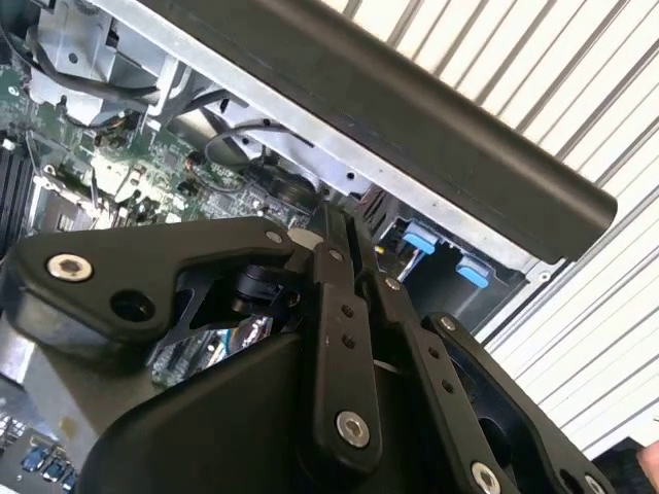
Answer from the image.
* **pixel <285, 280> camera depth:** 11.1 cm
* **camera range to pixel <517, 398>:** 9.7 cm
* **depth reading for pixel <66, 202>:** 39.2 cm
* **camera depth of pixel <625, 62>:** 27.9 cm
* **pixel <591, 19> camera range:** 27.1 cm
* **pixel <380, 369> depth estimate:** 9.2 cm
